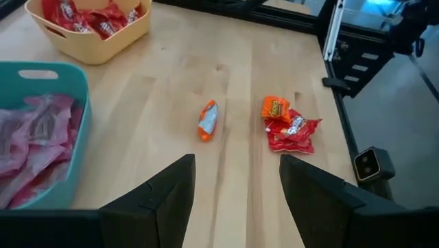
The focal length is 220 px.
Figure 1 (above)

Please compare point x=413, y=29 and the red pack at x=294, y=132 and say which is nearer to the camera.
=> the red pack at x=294, y=132
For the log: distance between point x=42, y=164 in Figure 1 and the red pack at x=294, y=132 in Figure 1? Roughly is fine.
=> approx. 14 inches
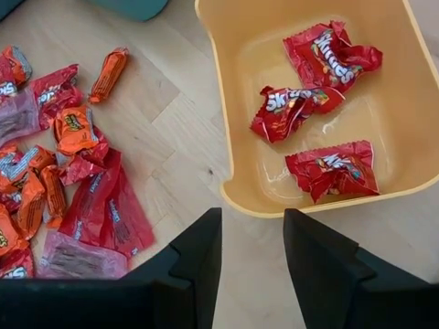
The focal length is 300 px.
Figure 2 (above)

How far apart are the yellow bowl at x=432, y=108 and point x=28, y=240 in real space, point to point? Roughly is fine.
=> approx. 16 inches
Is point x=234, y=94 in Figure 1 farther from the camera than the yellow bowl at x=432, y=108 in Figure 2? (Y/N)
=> Y
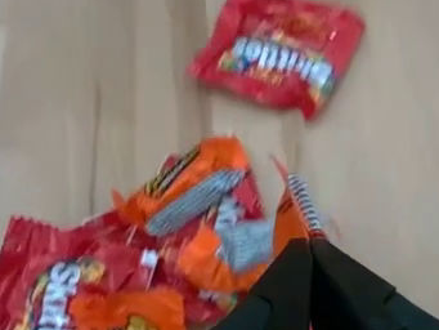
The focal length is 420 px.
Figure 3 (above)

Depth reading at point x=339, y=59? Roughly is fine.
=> approx. 9 inches
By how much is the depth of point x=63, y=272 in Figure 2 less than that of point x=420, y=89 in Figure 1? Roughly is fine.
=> 73 inches
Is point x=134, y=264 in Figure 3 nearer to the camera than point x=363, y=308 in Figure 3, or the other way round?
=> point x=363, y=308 in Figure 3
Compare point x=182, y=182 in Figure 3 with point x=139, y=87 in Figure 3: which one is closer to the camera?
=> point x=182, y=182 in Figure 3
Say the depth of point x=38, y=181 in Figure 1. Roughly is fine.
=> approx. 11 inches
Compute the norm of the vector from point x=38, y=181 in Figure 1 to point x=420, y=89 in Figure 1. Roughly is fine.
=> approx. 115 inches
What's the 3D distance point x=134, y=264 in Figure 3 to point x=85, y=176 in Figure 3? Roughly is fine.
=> approx. 3 inches
